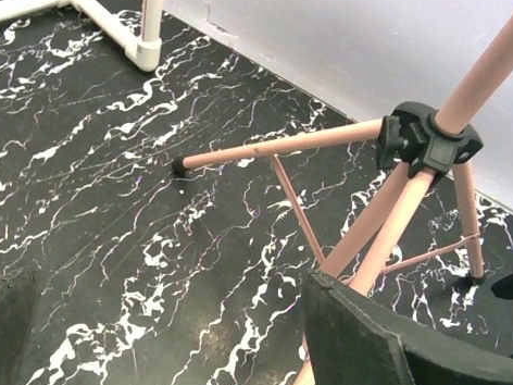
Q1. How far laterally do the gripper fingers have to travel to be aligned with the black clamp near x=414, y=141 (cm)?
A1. Close to 15.6cm to the right.

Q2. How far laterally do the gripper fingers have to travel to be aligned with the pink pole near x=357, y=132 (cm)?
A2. Close to 13.7cm to the right.

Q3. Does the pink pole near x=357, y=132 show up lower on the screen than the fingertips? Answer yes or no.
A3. No.

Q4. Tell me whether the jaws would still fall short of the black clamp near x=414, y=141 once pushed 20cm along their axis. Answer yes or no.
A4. no

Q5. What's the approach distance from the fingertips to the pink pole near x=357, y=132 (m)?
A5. 0.197m.

